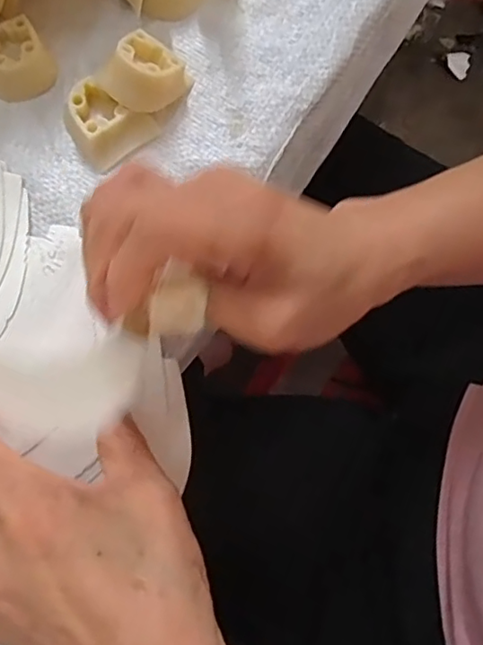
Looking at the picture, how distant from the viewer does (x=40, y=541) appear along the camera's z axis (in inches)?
6.98

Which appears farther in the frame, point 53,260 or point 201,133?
point 201,133

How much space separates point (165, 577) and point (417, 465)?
226mm

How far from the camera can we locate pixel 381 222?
226 mm

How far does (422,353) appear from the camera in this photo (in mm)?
379

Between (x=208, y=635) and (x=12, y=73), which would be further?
(x=12, y=73)

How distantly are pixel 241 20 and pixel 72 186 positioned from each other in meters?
0.132

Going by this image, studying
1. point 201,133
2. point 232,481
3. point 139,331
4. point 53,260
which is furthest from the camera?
point 232,481

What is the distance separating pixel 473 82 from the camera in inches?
44.46

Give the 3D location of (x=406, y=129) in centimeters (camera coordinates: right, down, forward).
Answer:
(30.7, -37.0, 109.6)

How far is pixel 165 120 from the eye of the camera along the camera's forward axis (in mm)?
282

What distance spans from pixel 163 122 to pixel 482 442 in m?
0.232

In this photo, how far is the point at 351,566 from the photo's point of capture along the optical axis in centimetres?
39.5

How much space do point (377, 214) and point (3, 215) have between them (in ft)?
0.565

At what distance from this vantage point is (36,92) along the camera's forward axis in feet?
0.913

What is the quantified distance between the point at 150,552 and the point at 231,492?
0.214m

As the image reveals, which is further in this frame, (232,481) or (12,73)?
(232,481)

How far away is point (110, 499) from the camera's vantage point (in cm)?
20.2

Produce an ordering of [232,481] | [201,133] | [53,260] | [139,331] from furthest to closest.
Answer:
[232,481] > [201,133] > [53,260] > [139,331]

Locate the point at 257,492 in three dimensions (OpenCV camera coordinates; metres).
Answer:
(0.008, 0.116, 0.404)

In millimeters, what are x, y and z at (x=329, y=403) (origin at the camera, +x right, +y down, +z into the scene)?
(56, 52, 386)

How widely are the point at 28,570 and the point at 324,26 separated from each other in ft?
0.963

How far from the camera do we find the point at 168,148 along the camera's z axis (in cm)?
28.1
